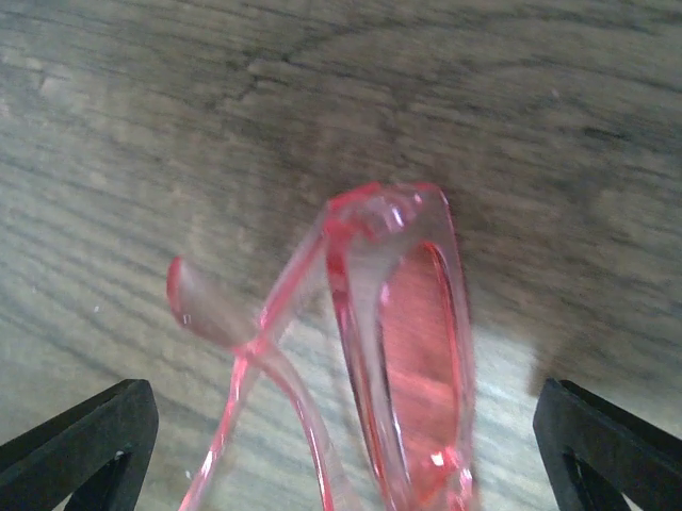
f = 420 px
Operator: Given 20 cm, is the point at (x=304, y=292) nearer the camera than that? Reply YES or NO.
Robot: YES
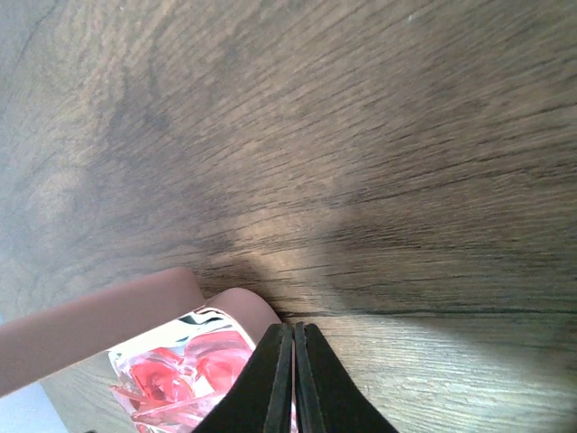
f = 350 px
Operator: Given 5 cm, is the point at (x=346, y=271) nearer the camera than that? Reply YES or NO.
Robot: NO
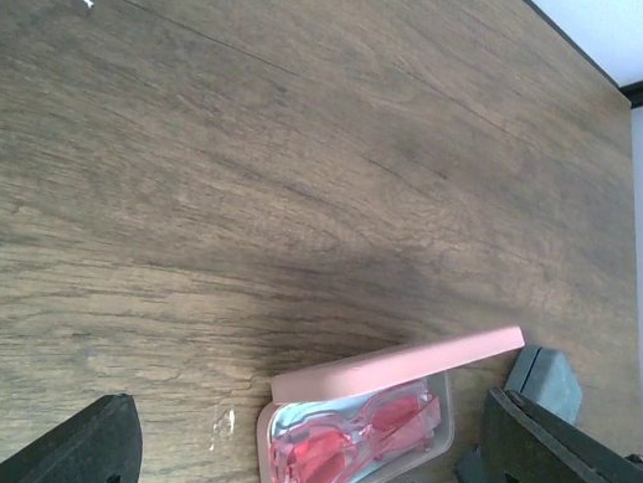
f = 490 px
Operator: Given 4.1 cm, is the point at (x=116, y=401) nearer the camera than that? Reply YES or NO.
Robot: NO
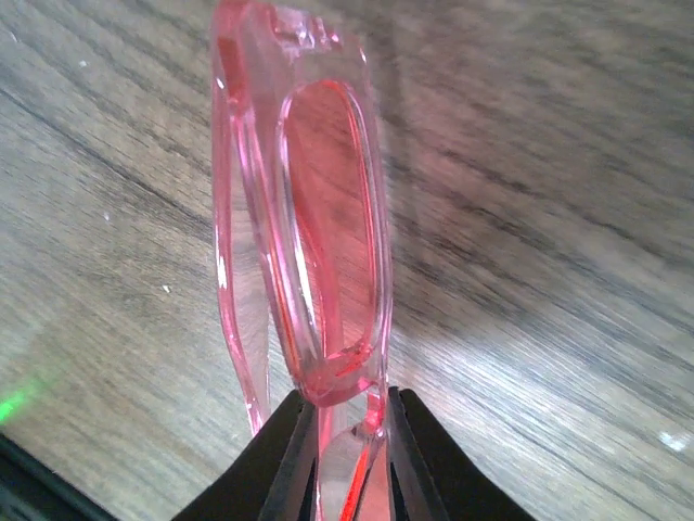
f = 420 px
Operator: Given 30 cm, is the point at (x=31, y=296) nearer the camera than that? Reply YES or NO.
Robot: YES
